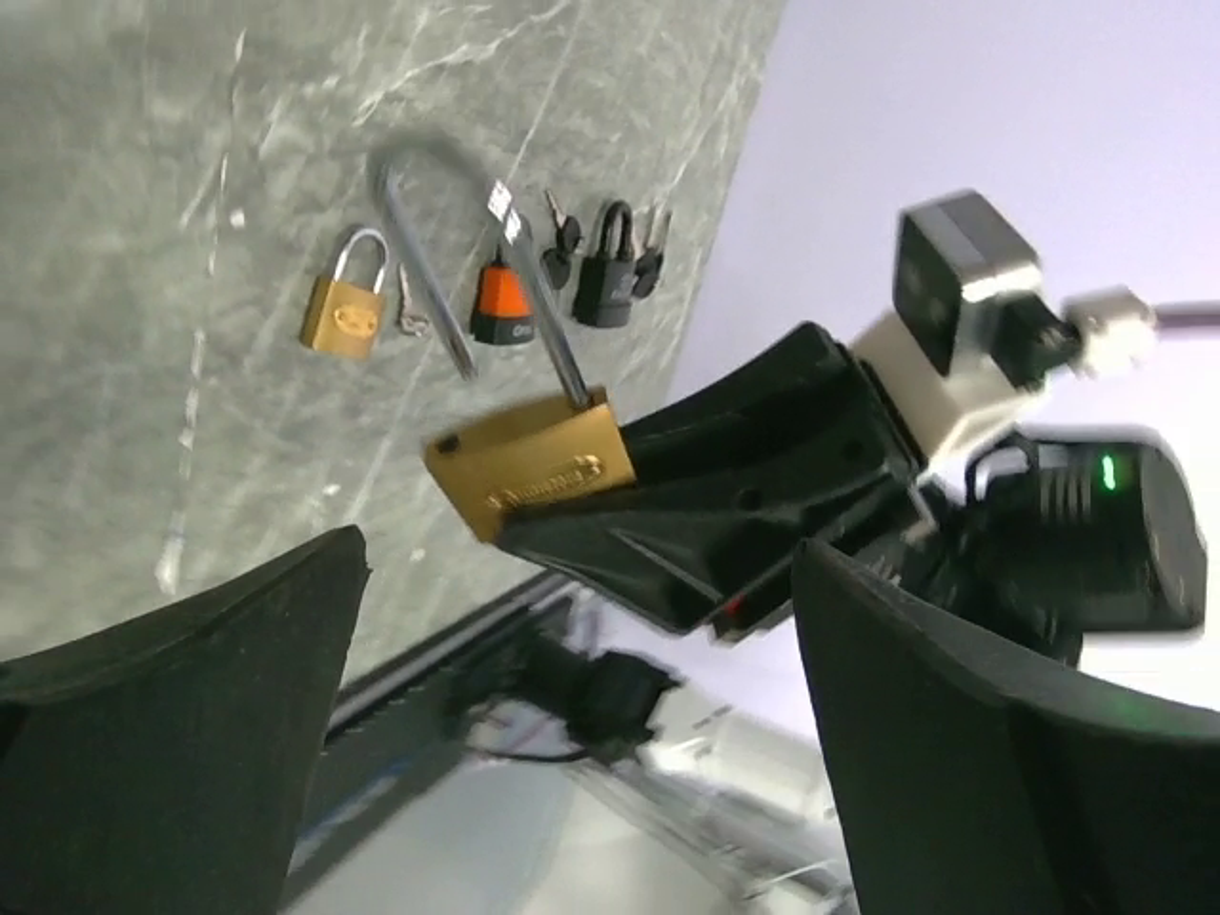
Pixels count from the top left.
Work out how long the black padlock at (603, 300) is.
90 mm

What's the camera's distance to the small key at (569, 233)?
483 mm

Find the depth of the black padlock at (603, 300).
527 mm

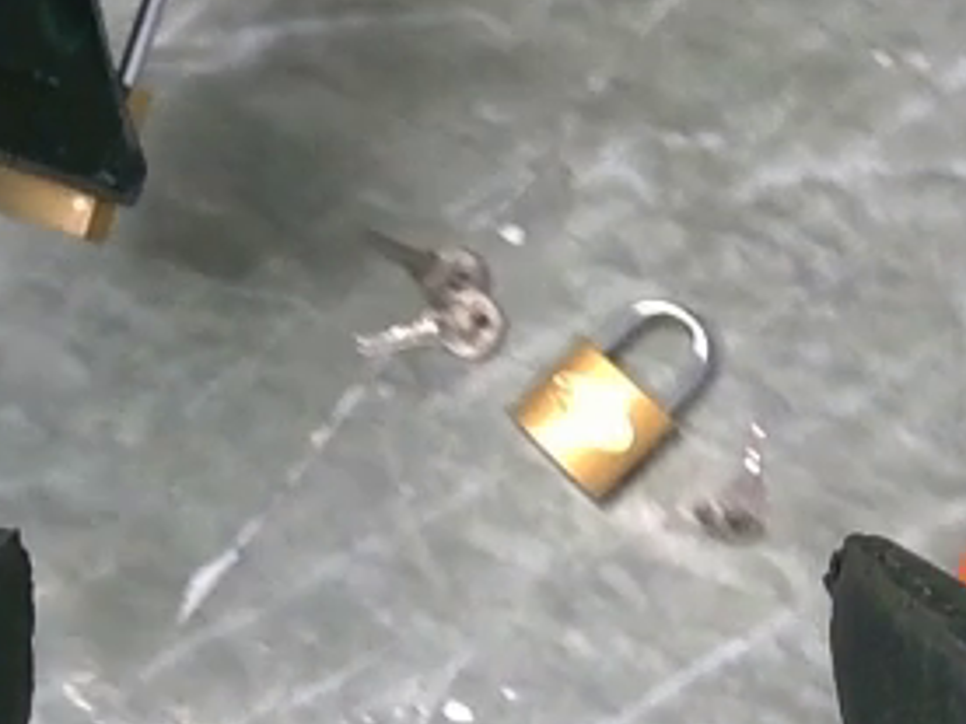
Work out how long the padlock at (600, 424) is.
58 mm

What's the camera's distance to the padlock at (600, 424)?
381 mm

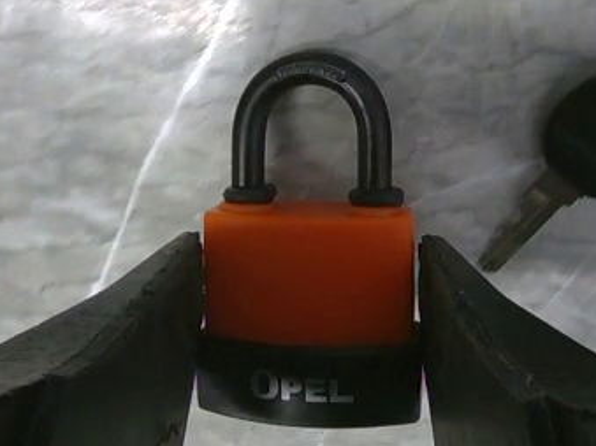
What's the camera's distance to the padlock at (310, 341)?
129 mm

